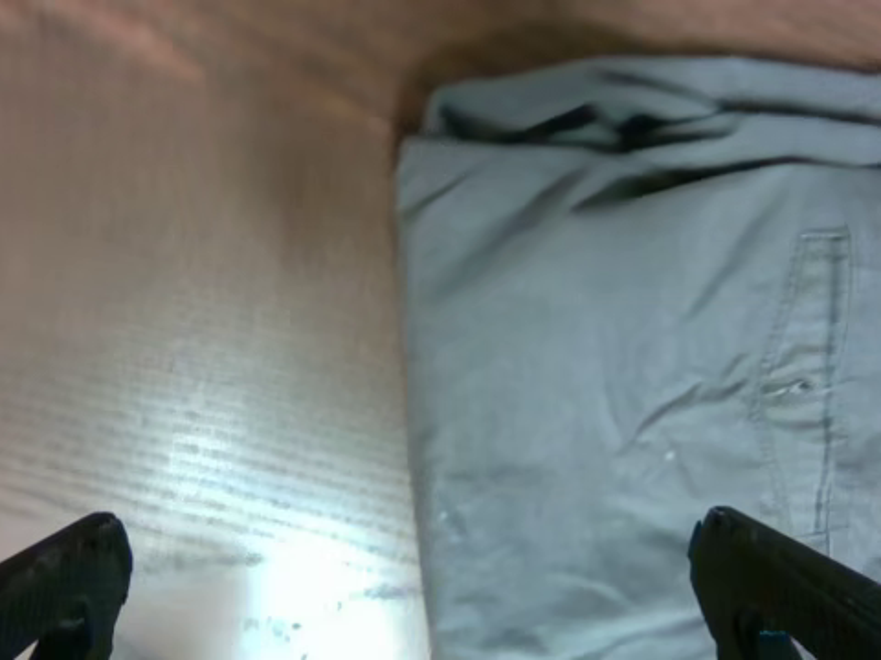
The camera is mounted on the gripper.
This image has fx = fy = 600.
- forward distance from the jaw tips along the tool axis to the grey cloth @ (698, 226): 15.6 cm
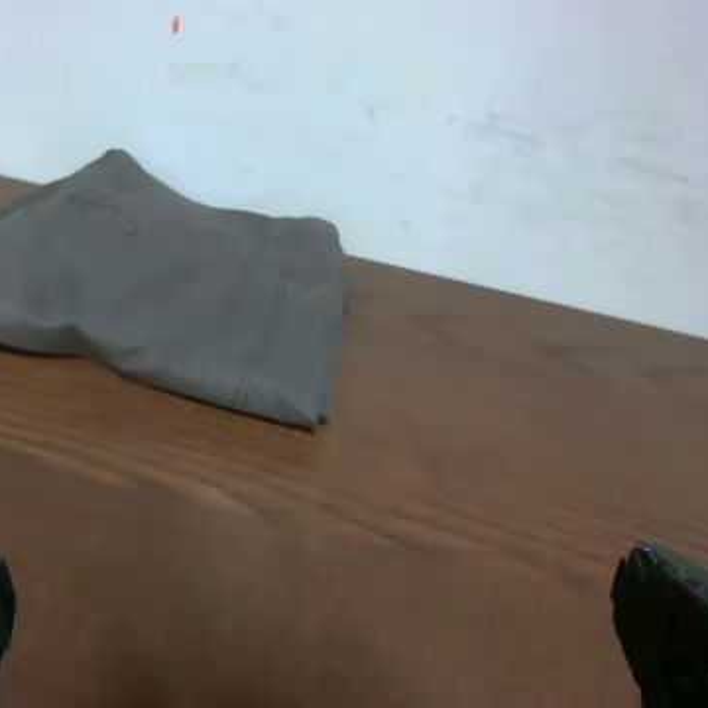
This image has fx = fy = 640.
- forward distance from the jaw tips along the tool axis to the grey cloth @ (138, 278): 33.8 cm
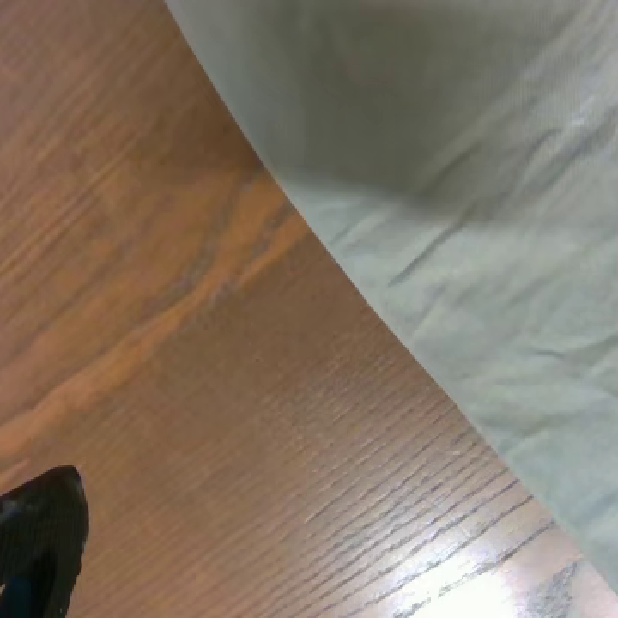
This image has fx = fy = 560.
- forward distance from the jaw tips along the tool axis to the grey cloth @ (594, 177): 14.0 cm
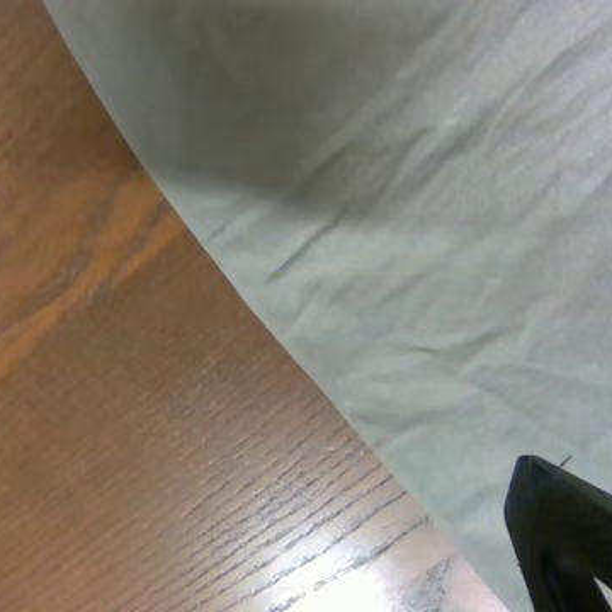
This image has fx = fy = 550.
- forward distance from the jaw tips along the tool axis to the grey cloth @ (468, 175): 14.0 cm
